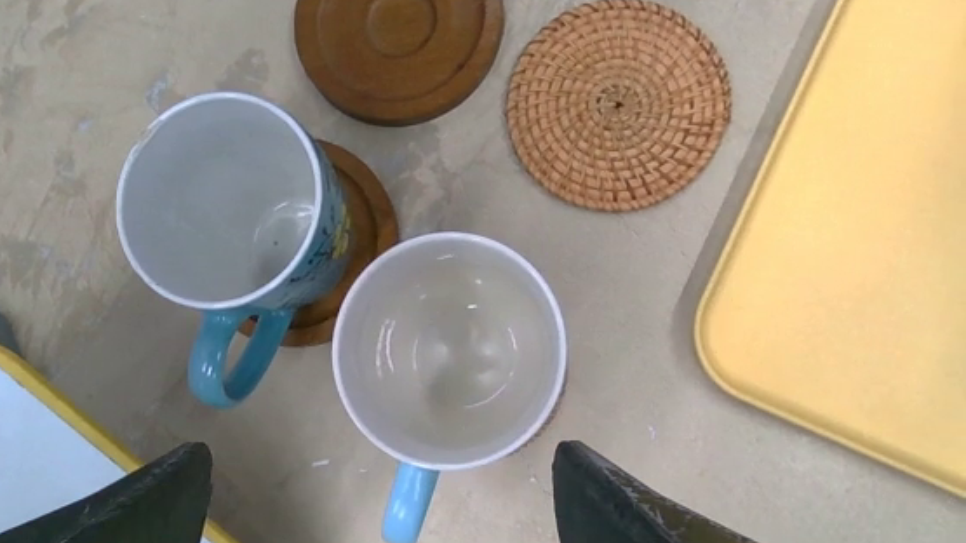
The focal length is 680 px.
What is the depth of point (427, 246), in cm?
24.2
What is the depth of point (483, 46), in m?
0.341
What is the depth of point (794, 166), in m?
0.322
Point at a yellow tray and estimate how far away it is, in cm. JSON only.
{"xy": [832, 314], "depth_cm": 31.7}
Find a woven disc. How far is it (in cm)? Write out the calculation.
Location: (620, 87)
Opposite edges: (539, 182), (695, 26)
Apparent size = √((695 - 539)² + (182 - 26)²) = 221 px
Real size ≈ 10.7 cm
Depth = focal length · real size / apparent size = 680 · 10.7 / 221 = 32.9 cm
